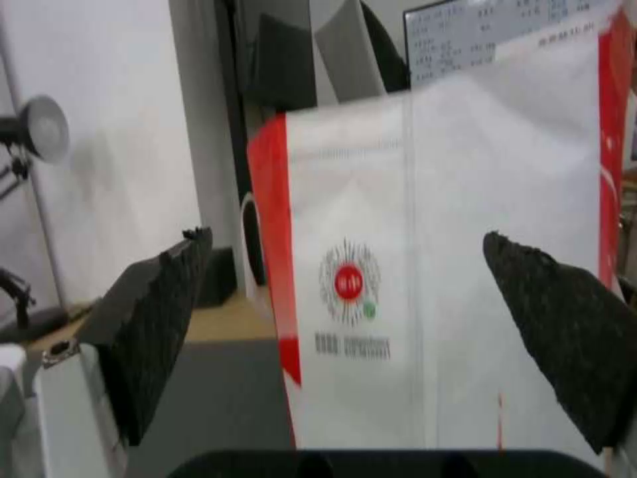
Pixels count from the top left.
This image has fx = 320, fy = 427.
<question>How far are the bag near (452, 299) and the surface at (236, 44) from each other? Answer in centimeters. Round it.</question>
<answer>89 cm</answer>
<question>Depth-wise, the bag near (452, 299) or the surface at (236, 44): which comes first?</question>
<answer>the bag near (452, 299)</answer>
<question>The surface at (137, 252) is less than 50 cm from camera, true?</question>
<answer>no</answer>
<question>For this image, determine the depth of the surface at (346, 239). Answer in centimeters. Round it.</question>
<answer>22 cm</answer>
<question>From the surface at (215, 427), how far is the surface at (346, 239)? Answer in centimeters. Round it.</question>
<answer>35 cm</answer>
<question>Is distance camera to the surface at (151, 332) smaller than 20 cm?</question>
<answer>yes</answer>
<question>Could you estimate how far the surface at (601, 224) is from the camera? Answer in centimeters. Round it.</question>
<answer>17 cm</answer>
